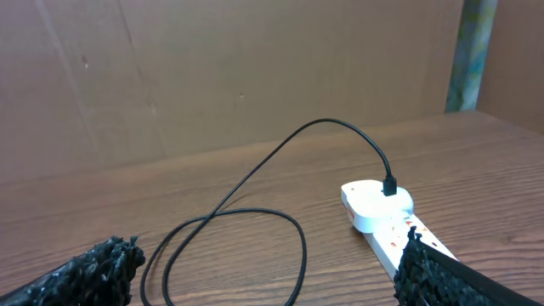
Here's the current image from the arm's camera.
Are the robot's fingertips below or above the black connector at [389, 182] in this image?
below

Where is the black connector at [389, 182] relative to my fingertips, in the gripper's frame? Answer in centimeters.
right: 13.1cm, down: 8.5cm, forward: 19.0cm

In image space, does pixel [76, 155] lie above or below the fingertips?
above

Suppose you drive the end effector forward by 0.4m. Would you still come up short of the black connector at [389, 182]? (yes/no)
no

